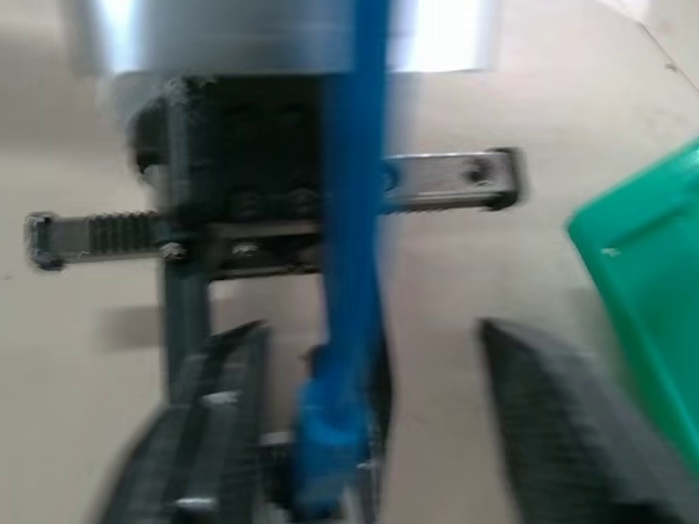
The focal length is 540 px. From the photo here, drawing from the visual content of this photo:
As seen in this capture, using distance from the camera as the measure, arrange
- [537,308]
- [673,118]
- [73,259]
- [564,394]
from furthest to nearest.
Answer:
1. [673,118]
2. [537,308]
3. [73,259]
4. [564,394]

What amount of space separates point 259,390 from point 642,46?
29.1 cm

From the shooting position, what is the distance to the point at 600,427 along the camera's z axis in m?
0.065

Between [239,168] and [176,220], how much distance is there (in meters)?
0.015

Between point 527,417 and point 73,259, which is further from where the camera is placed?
point 73,259

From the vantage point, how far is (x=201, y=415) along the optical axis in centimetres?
6.7

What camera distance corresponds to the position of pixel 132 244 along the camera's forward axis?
11.6 centimetres

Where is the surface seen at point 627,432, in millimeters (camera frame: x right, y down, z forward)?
(34, 21, 65)

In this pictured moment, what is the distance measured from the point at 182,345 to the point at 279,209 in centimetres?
3.2

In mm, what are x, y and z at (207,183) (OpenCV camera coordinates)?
(-26, -14, 95)

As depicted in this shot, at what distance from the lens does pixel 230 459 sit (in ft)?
0.210

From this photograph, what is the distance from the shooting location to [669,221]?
12.6cm

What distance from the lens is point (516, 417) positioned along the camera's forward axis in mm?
83

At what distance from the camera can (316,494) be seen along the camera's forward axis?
0.089 meters

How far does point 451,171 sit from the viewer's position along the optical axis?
4.98 inches

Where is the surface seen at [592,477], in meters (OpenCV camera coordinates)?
(0.028, 0.025, 0.062)

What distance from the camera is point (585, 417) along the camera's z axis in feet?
0.218

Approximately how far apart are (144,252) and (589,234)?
0.108 m

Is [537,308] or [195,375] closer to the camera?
[195,375]

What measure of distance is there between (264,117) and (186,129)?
0.014 metres

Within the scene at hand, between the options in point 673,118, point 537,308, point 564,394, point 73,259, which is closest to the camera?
point 564,394

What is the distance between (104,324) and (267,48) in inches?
3.95

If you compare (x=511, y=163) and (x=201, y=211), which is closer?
(x=201, y=211)
